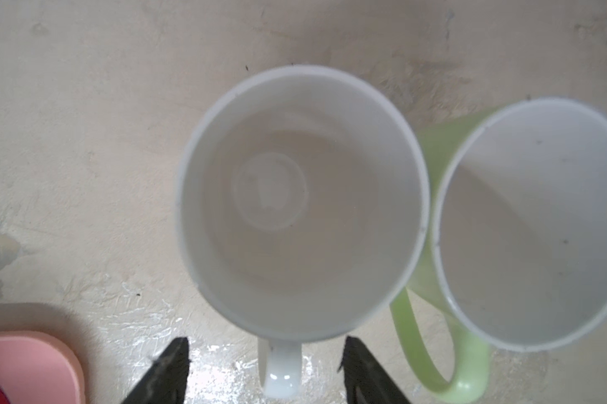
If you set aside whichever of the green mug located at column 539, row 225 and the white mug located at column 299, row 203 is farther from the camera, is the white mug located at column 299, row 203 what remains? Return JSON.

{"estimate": "no"}

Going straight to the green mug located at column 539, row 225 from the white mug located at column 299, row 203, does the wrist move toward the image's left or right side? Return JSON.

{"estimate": "right"}

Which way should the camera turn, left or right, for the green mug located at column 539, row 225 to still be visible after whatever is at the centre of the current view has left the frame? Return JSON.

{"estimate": "right"}

